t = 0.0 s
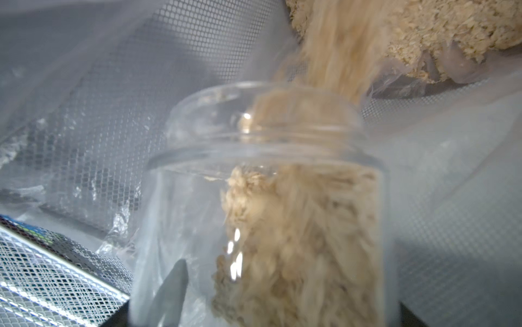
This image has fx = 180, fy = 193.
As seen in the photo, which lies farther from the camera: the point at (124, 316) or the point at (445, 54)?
point at (445, 54)
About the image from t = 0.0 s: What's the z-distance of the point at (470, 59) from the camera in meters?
0.152
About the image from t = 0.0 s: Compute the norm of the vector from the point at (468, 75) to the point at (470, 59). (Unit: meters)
0.014
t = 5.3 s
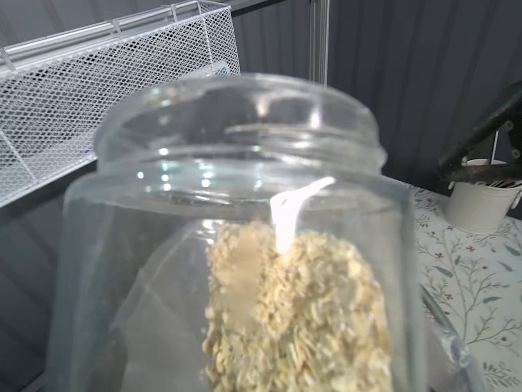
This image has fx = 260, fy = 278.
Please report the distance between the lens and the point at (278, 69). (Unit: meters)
0.664
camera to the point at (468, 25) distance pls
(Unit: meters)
0.544
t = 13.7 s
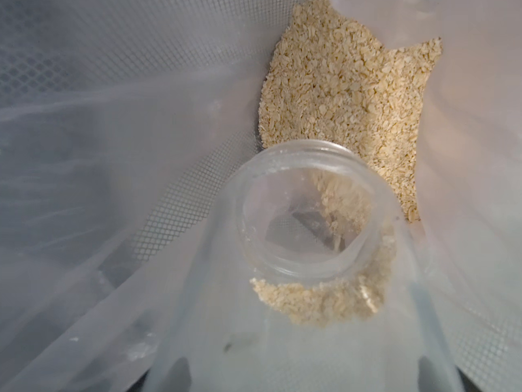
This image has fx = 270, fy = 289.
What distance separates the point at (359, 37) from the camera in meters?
0.231
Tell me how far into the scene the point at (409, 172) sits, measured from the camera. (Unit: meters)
0.256
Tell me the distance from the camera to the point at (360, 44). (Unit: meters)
0.232
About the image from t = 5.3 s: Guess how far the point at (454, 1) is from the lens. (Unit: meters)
0.540
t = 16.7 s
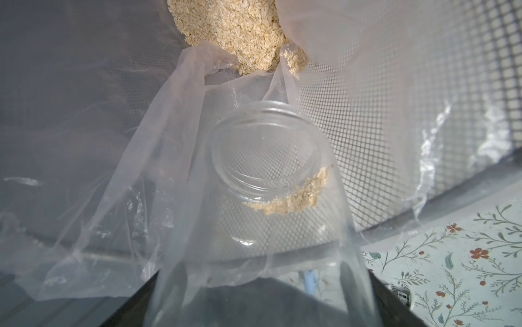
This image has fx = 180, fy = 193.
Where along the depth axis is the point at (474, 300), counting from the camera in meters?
0.305
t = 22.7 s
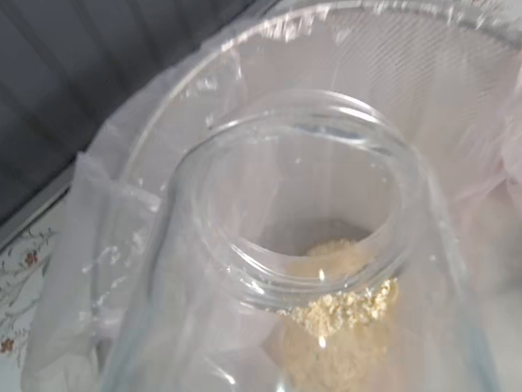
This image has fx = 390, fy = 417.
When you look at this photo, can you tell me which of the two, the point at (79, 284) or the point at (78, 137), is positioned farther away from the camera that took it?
point at (78, 137)
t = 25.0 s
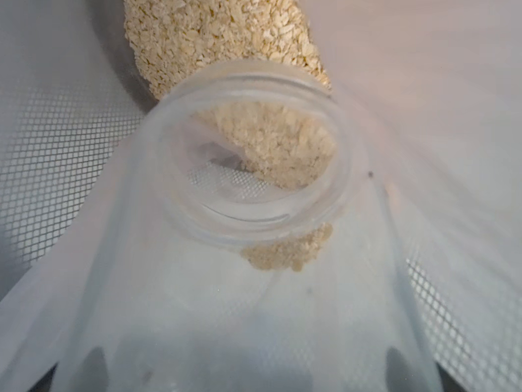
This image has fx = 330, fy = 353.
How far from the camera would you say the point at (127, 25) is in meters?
0.191
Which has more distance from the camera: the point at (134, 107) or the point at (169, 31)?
point at (134, 107)
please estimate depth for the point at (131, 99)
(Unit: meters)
0.223
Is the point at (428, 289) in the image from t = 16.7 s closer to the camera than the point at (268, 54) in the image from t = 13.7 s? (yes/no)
no
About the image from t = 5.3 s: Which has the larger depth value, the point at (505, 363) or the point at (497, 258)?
point at (497, 258)
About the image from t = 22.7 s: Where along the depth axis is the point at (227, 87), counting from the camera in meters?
0.212
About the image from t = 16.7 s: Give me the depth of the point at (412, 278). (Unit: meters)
0.344
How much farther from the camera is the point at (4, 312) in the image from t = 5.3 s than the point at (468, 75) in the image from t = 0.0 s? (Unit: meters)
0.218
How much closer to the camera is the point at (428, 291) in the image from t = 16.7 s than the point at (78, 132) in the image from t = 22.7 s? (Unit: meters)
0.191
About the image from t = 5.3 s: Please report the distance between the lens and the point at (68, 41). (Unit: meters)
0.313
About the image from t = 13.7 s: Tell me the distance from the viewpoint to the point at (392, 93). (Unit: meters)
0.231
